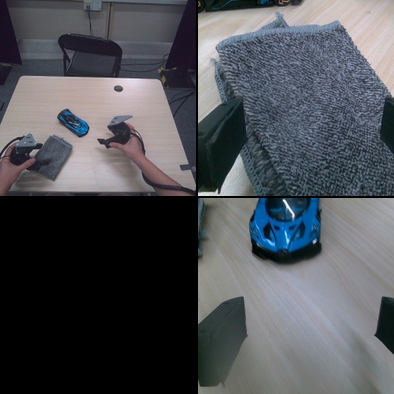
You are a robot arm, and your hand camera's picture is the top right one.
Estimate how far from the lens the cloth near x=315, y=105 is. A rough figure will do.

125 millimeters.

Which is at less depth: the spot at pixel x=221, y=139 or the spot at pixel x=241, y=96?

The spot at pixel x=221, y=139.

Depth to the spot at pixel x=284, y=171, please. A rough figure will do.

103 millimeters.

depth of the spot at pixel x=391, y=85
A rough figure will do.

168 millimeters.

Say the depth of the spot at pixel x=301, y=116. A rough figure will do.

122 millimeters.

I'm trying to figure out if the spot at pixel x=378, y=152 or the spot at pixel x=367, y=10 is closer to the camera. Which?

The spot at pixel x=378, y=152.

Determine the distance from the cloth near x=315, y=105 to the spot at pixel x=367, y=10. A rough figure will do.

159 millimeters.

